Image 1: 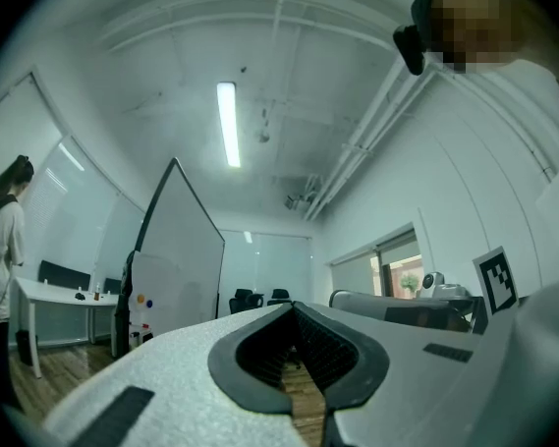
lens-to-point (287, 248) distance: 3.07 metres
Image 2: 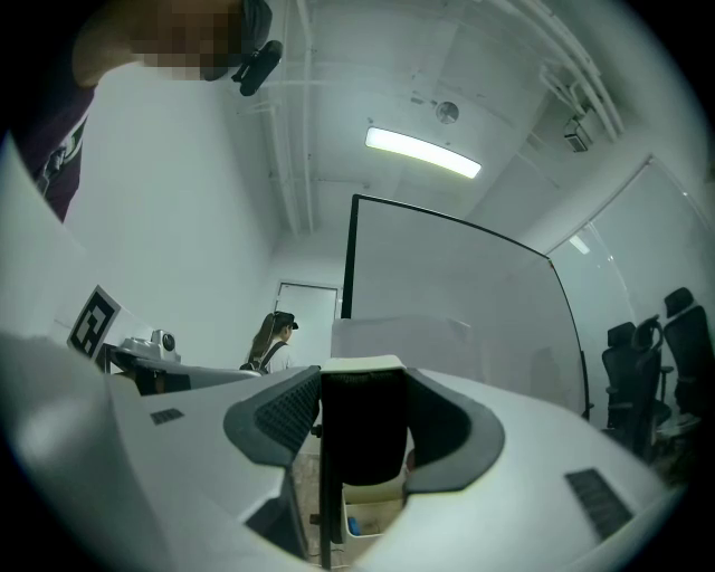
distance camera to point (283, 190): 2.09 metres
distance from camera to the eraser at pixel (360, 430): 0.09 metres
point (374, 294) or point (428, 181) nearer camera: Point (374, 294)
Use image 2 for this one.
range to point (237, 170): 1.38 metres
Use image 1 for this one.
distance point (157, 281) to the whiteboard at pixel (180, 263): 0.21 metres
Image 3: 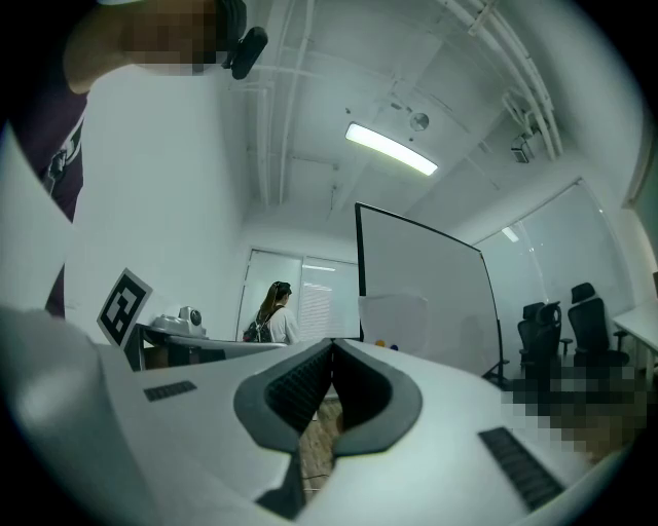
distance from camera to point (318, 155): 2.23 metres
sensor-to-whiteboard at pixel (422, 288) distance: 0.61 metres
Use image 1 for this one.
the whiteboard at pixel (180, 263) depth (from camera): 0.69 metres
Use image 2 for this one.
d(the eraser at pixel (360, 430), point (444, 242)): 0.55 metres
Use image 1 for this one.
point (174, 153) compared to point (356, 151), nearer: Point (356, 151)
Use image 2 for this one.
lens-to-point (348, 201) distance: 2.64 metres
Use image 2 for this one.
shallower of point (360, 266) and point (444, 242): Point (360, 266)
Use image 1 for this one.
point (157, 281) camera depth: 0.48 metres
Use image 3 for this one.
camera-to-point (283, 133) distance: 1.68 metres
